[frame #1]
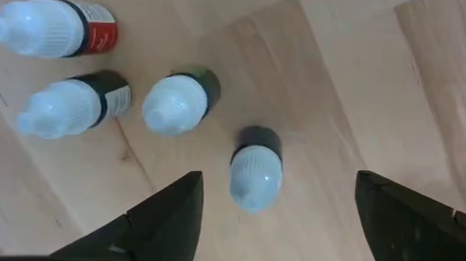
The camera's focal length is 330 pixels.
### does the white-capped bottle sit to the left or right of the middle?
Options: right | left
left

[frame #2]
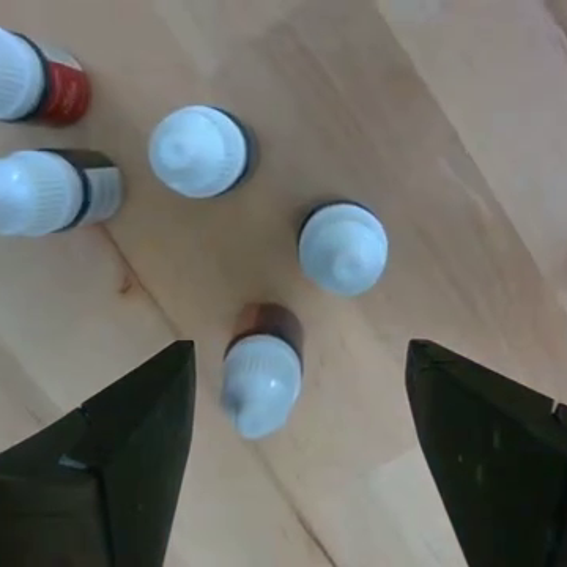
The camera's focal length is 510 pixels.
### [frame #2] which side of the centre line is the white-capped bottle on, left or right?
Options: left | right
left

